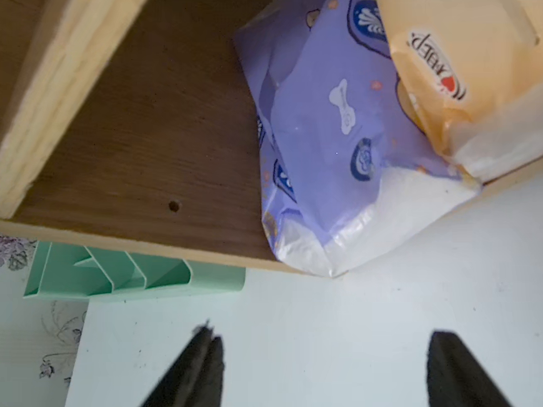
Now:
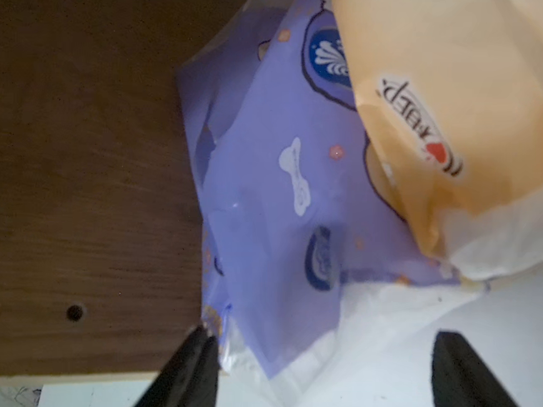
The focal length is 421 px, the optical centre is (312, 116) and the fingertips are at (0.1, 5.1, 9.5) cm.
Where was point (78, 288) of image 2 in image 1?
[175, 189]
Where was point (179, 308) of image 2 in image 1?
[243, 214]
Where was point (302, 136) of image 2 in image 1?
[348, 77]
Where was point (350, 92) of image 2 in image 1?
[386, 44]
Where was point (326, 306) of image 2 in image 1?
[368, 189]
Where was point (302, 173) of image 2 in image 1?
[348, 103]
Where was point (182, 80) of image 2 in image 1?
[240, 42]
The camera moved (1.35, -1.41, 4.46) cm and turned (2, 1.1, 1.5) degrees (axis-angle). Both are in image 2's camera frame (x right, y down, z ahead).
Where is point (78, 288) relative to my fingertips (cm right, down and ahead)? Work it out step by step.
In image 1: (175, 189)
Lens distortion: small
Corrected for the turn = (175, 189) rotated by (-2, -1.1, -1.5) degrees = (167, 208)
Disparity in x = 167 - 78 = 89 px
Pixels from centre = 167 - 312 = -145 px
Depth = (focal length * move right - pixels from centre * move ahead) / disparity = (421 * 1.35 - (-145) * 4.46) / 89 = (568.35 - (-646.7)) / 89 = 1215.05 / 89 = 13.7 cm
Right of the camera ≈ -7.7 cm
Down from the camera ≈ 5.2 cm
Offset = (right, down, depth) - fingertips = (-7.7, 5.2, 13.7) - (0.1, 5.1, 9.5) = (-7.8, 0.1, 4.2) cm
Between the fingers? no
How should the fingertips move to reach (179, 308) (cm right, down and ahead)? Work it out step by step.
In image 1: (243, 214)
Lens distortion: small
Corrected for the turn = (243, 214) rotated by (-2, -1.1, -1.5) degrees = (237, 232)
Disparity in y = 232 - 308 = -76 px
Pixels from centre = 232 - 116 = 116 px
Depth = (focal length * move down - pixels from centre * move ahead) / disparity = (421 * (-1.41) - 116 * 4.46) / (-76) = (-593.61 - 517.36) / (-76) = -1110.97 / (-76) = 14.6 cm
Right of the camera ≈ -4.6 cm
Down from the camera ≈ 6.2 cm
Offset = (right, down, depth) - fingertips = (-4.6, 6.2, 14.6) - (0.1, 5.1, 9.5) = (-4.7, 1.1, 5.1) cm
Between the fingers? no
